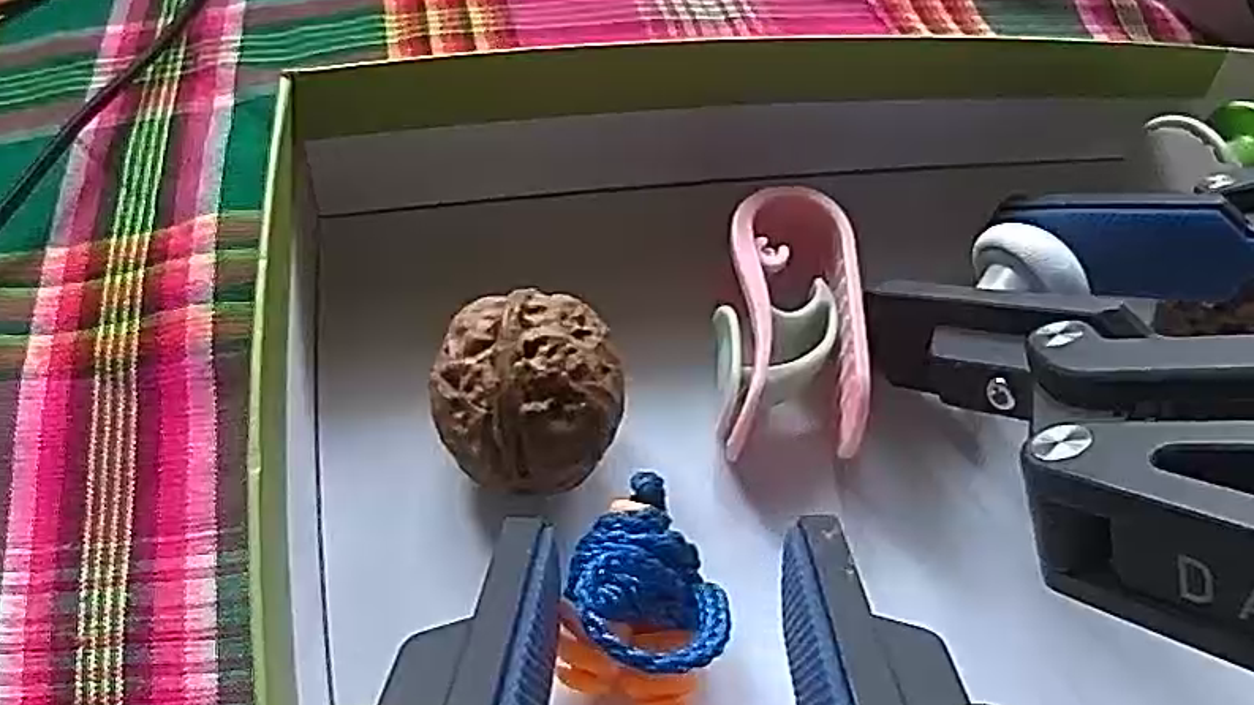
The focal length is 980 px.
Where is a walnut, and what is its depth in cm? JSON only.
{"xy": [530, 372], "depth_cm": 13.3}
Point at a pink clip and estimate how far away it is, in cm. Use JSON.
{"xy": [786, 229], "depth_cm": 16.6}
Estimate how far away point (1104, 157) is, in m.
0.212
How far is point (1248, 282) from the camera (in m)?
0.140
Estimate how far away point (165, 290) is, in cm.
16.3
